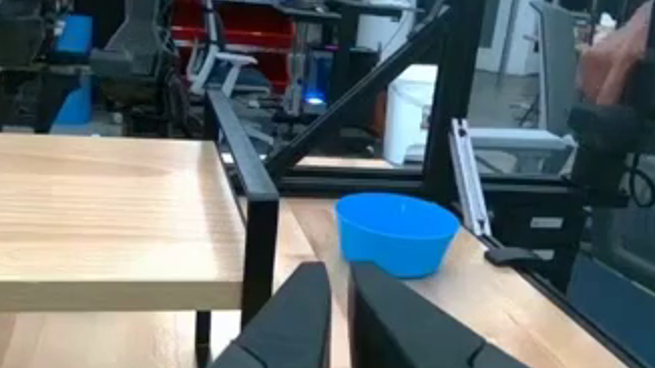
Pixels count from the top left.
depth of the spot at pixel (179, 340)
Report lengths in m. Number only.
0.457
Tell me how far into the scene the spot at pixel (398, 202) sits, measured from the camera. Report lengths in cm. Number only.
72.9
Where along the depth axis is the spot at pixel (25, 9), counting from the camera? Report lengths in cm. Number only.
47.6
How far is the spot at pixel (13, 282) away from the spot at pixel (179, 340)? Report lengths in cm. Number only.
25.9
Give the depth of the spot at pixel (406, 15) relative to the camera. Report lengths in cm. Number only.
361.6
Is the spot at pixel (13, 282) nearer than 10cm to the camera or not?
No.
